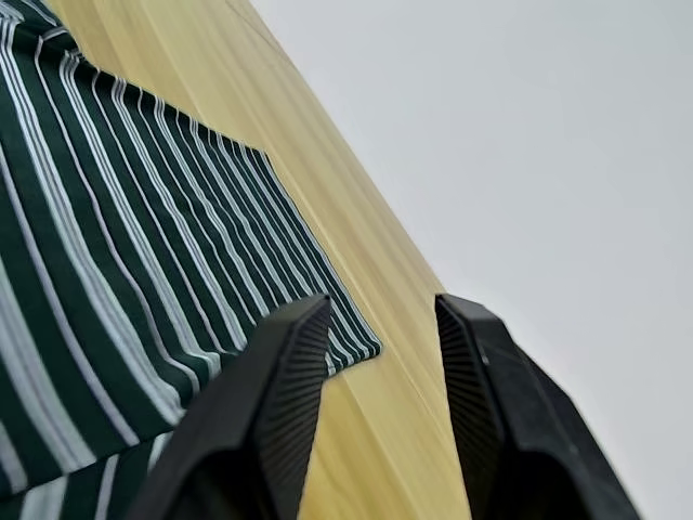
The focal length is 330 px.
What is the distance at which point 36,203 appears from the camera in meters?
0.150

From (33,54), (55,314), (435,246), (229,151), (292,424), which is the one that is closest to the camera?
(292,424)

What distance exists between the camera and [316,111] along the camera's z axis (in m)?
0.665

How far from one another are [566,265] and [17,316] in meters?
0.679

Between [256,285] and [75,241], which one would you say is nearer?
[75,241]

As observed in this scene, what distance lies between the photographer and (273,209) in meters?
0.337

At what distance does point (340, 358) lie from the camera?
289 mm

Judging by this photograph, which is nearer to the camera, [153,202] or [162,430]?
[162,430]

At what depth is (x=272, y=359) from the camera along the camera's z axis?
0.209ft

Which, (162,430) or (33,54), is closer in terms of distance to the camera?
(162,430)

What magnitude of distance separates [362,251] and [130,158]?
298mm

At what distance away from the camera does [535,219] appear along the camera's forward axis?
0.592m

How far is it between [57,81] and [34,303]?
156 mm

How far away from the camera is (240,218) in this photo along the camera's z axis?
0.927 ft

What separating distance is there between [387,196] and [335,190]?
0.198 metres

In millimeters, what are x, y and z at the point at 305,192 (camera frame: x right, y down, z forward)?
(-59, -110, 426)

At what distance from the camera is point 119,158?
0.207m

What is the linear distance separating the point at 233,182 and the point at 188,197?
70 mm

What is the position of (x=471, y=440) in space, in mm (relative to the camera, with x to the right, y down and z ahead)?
(24, 32, 65)

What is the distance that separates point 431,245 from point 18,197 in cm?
60.4

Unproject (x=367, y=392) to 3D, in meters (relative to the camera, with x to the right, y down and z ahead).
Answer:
(0.014, 0.102, 0.290)

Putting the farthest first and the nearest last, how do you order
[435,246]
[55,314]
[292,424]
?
[435,246] → [55,314] → [292,424]

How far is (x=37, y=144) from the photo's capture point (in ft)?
0.539
